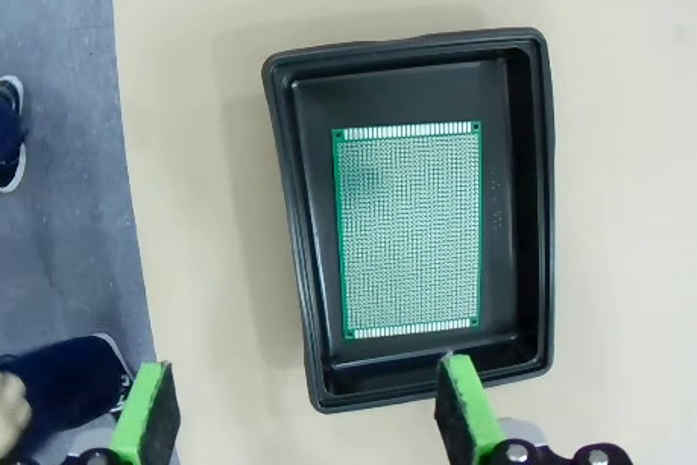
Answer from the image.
object width the thin green board located at (406, 178) (inches) = 3.1
the thin green board located at (406, 178) z-depth (inches) = 11.2
